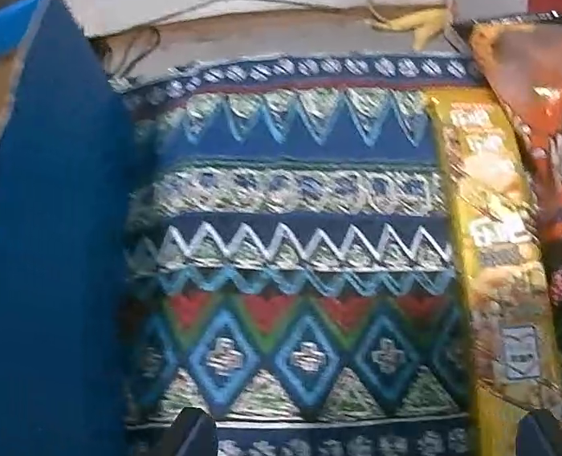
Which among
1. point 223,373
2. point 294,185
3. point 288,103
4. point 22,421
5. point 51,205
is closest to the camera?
point 22,421

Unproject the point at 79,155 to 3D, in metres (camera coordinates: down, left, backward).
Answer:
(-0.035, 0.093, -0.213)

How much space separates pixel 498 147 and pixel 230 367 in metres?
0.165

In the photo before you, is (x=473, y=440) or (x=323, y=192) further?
(x=323, y=192)

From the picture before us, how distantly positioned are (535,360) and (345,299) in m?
0.091

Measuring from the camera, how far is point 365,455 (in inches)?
7.56

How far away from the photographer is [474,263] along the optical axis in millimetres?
200

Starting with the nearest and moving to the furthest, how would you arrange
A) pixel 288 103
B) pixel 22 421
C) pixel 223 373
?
pixel 22 421 < pixel 223 373 < pixel 288 103

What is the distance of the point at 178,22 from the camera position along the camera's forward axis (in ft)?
2.975

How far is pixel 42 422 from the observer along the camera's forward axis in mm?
139

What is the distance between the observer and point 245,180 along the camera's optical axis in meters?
0.254

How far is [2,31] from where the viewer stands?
0.211 meters

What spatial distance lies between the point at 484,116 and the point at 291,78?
0.112 meters

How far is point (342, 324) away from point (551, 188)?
0.116m

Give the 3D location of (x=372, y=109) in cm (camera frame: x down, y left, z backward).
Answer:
(-6.8, -5.0, -27.0)

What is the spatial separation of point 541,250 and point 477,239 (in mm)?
33

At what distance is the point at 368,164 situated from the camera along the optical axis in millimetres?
261

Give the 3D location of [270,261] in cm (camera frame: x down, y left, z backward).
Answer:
(1.6, 0.5, -23.4)

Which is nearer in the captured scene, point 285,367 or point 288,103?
point 285,367

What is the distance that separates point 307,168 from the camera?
259 mm

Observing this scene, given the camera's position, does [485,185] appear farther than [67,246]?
Yes

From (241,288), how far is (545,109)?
0.166 meters

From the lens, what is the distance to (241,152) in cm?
26.2
